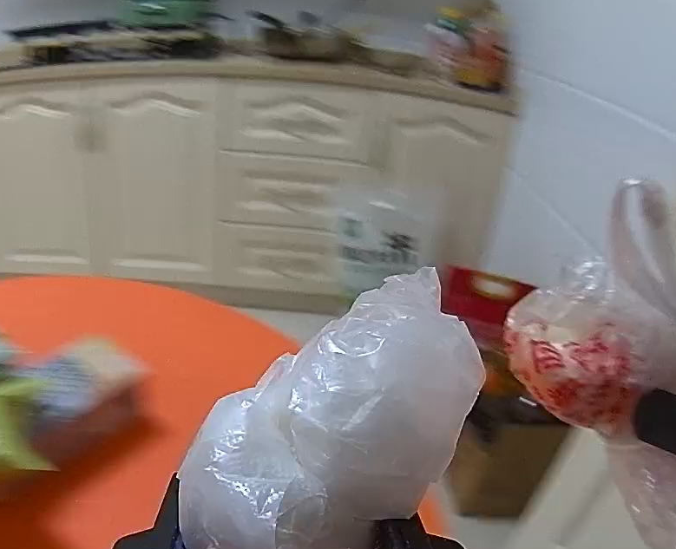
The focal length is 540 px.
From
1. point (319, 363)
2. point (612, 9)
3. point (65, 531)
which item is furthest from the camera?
point (612, 9)

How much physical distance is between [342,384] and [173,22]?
1.70m

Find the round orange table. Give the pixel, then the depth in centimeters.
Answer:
(59, 538), 21.9 centimeters

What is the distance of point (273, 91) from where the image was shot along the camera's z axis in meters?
1.53

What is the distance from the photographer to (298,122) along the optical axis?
1585 mm

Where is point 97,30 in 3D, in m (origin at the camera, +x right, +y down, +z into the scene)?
(-0.750, -0.826, 1.535)

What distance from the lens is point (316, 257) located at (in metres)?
1.79

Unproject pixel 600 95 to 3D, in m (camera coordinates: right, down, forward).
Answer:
(0.601, -0.422, 1.098)

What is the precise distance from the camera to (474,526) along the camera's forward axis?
1166 millimetres

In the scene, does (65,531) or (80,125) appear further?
(80,125)

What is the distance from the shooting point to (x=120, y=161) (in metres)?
1.58

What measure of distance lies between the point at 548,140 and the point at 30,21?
193.4cm

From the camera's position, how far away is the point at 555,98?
1.32 meters

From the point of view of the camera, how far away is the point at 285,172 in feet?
5.42

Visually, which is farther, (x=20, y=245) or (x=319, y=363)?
(x=20, y=245)

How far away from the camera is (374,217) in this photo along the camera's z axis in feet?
5.36

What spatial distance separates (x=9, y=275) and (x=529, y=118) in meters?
1.80

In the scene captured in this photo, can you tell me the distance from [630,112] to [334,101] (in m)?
0.86
